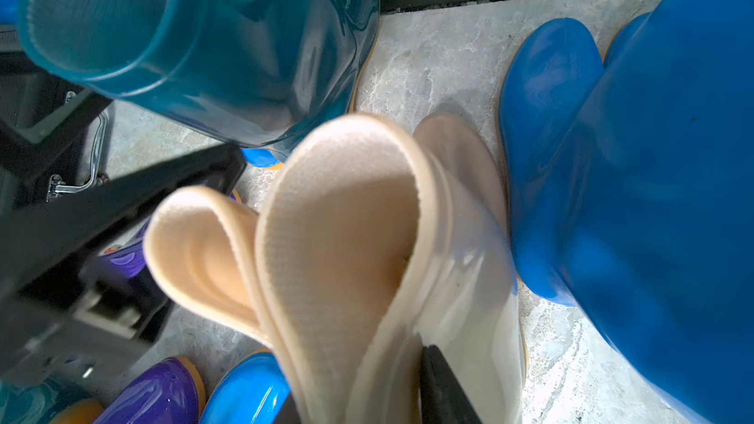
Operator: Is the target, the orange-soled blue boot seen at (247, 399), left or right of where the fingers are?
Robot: I'd say left.
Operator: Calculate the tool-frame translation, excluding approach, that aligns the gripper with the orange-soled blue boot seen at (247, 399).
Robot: To center the orange-soled blue boot seen at (247, 399) on the tool axis, the gripper moves 0.111 meters left and 0.196 meters down.
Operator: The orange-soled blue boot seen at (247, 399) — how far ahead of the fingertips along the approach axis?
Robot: The orange-soled blue boot seen at (247, 399) is 0.105 meters ahead.
